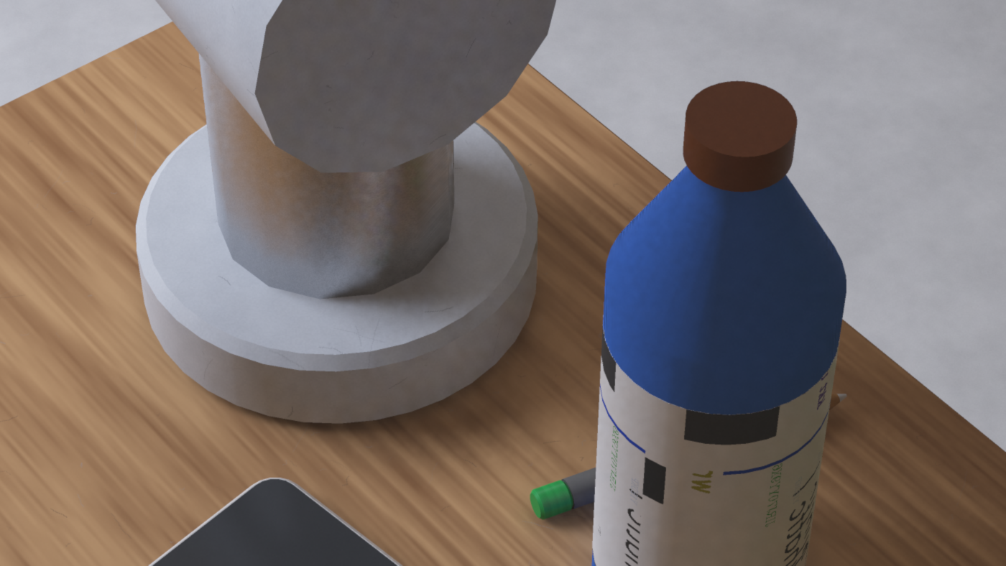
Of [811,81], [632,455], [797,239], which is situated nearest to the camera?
[797,239]

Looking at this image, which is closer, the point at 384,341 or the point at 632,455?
the point at 632,455

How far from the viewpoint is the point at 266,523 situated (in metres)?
0.82

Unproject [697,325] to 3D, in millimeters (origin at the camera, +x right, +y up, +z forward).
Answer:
(54, -12, 691)

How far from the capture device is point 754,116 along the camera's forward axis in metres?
0.67

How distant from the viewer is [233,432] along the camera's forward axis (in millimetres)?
861

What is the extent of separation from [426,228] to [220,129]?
0.264 feet

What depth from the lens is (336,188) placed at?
82.0 centimetres

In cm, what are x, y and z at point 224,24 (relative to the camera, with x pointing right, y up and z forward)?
(-8.3, 7.7, 74.4)

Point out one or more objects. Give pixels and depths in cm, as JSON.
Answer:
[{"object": "bottle", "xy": [718, 352], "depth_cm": 69.2}]

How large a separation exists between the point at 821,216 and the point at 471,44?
3.470 feet

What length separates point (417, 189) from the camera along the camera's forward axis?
83.6cm

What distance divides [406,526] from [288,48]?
0.600 ft

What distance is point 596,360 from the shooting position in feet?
2.90

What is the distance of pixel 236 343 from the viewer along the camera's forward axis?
84.4cm

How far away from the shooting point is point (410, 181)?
0.83 m

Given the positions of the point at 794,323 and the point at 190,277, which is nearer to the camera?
the point at 794,323

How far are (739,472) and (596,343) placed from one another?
0.558 ft
